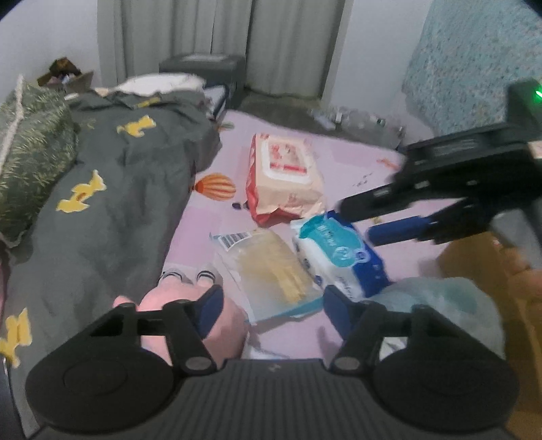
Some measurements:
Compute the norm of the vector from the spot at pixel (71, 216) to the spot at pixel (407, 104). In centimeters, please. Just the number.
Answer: 211.9
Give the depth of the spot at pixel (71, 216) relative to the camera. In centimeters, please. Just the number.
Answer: 22.3
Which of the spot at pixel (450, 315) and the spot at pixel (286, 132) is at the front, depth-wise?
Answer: spot at pixel (450, 315)
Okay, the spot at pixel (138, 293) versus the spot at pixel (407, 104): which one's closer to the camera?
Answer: spot at pixel (138, 293)
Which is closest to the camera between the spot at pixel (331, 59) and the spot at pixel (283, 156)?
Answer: spot at pixel (283, 156)
